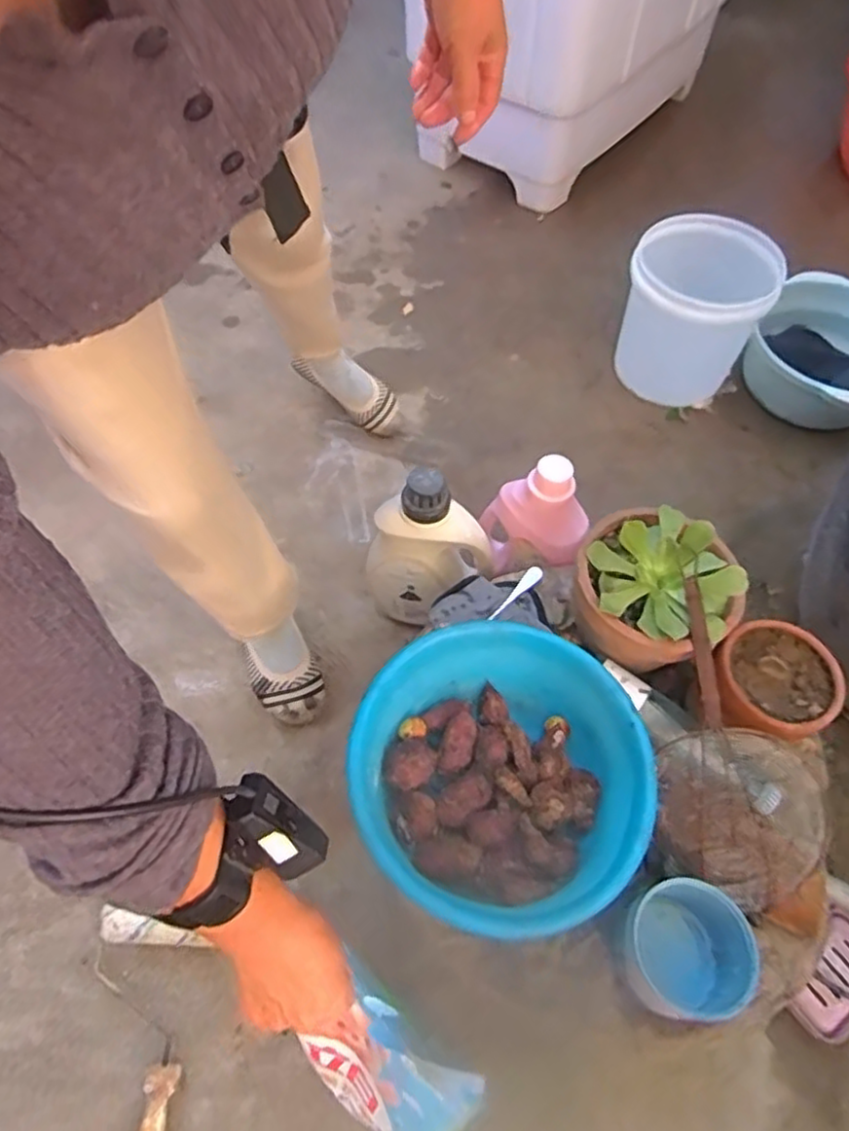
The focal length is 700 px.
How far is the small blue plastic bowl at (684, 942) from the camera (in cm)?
64.4
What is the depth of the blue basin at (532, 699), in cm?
70.8
